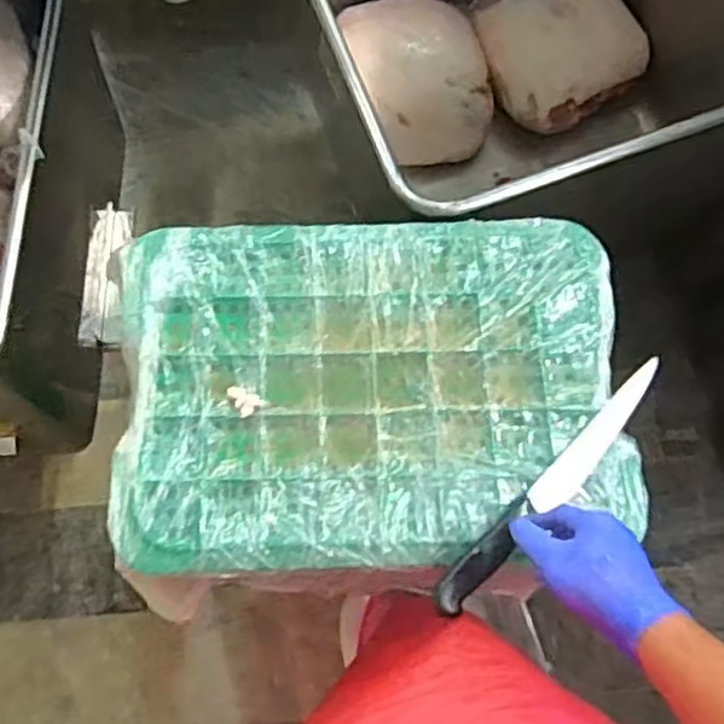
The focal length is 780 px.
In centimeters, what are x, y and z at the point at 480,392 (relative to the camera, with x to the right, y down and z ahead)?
(11.8, 3.0, 80.1)

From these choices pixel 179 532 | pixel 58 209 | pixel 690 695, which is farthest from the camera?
pixel 58 209

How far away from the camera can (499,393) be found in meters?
0.80

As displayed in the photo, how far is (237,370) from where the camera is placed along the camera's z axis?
788 mm

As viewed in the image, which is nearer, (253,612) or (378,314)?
(378,314)

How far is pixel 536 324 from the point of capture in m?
0.82

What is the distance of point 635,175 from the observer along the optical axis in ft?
4.59

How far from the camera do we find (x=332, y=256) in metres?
0.83

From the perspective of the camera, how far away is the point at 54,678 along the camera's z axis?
1.37m

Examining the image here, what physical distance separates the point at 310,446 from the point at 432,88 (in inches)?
33.59

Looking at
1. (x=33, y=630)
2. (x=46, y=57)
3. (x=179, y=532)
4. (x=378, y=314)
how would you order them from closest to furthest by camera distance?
(x=179, y=532)
(x=378, y=314)
(x=46, y=57)
(x=33, y=630)

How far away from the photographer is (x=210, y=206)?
1604 millimetres

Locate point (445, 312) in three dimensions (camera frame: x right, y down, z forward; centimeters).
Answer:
(8.6, -5.3, 82.4)

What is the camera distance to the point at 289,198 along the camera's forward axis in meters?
1.70

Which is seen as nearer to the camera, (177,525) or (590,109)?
(177,525)

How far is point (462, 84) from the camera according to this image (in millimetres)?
1405

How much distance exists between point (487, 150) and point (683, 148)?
0.34 m

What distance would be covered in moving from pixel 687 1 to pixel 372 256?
0.89 meters

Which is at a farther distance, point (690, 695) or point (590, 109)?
point (590, 109)

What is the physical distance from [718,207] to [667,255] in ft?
0.48

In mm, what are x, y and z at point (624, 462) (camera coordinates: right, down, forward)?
(254, 97, 789)

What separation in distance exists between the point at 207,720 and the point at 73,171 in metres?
0.94

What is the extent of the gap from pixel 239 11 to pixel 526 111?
66.2cm
